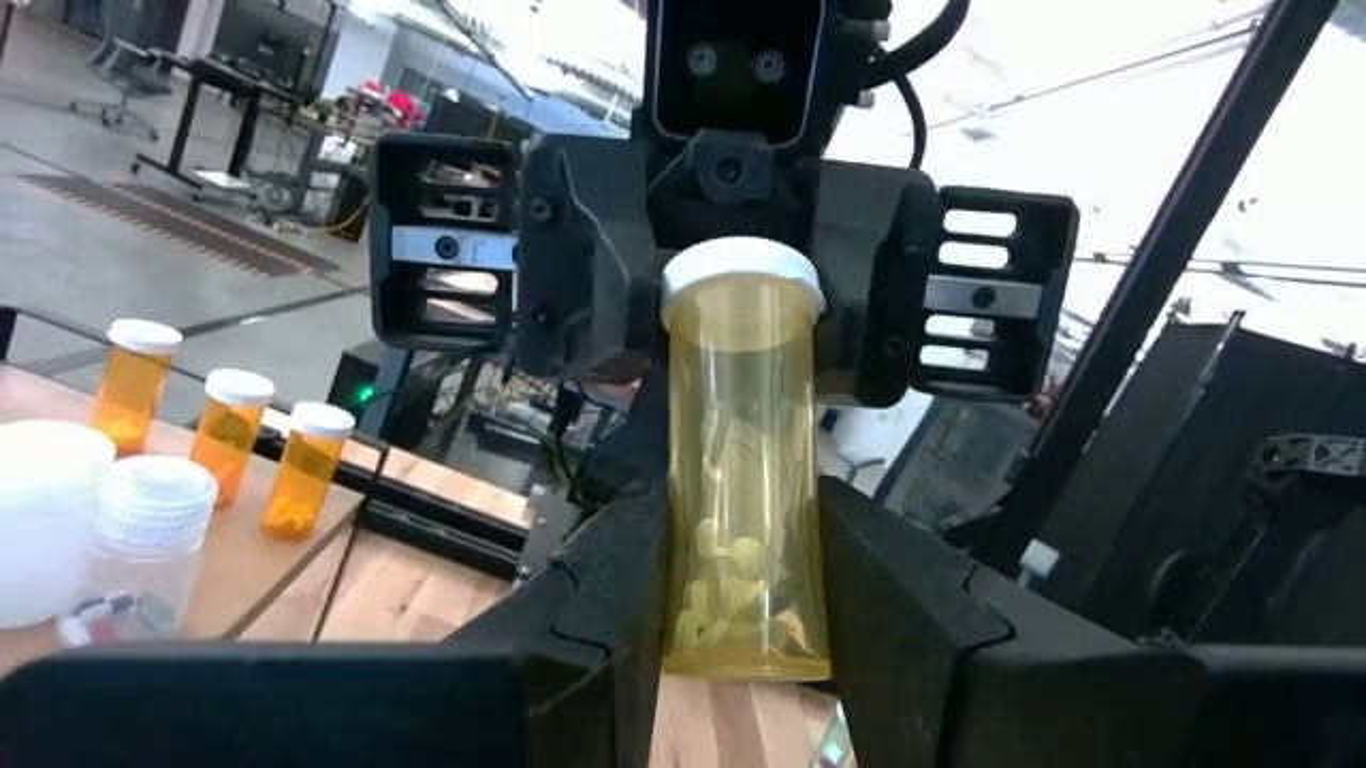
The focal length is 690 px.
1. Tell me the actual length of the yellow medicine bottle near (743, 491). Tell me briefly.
My estimate is 6.6 centimetres.
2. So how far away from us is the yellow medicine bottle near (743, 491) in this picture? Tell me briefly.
It's about 9.7 centimetres away.
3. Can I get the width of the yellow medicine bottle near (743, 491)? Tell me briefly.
2.1 centimetres wide.
